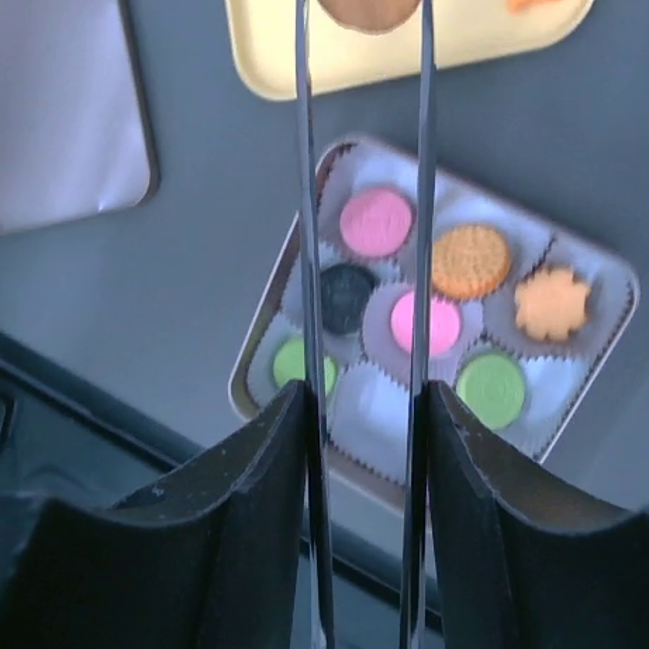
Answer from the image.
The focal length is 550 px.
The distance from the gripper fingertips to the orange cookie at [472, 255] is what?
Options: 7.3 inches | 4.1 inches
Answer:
7.3 inches
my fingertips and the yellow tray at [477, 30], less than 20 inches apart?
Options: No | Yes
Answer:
Yes
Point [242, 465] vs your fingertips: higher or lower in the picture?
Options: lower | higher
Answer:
lower
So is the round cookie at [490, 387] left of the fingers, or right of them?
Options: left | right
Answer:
right
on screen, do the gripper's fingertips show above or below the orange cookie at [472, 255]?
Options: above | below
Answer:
below
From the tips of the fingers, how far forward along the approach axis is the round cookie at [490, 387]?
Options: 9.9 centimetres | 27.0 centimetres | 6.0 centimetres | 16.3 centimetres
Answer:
9.9 centimetres
